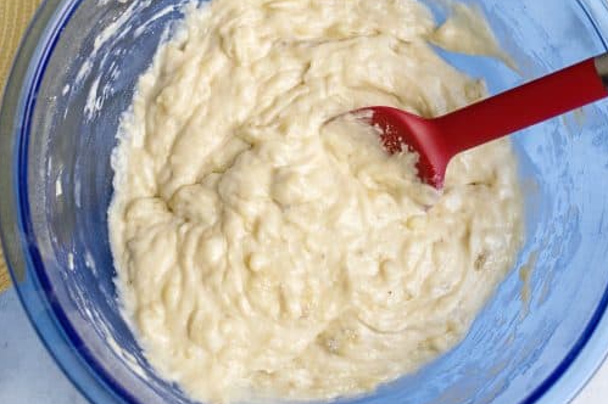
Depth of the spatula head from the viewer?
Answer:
58.4 centimetres from the camera.
